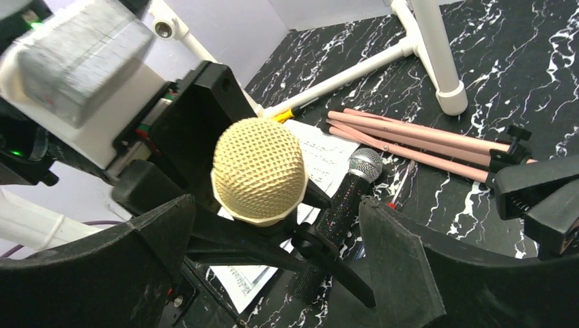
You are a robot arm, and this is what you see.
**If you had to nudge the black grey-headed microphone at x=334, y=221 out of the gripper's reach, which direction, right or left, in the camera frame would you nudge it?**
right

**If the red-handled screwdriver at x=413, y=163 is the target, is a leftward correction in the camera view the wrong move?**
yes

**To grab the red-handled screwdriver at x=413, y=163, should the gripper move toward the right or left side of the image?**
right

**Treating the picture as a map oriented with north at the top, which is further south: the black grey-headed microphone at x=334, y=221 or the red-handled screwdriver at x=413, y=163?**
the black grey-headed microphone

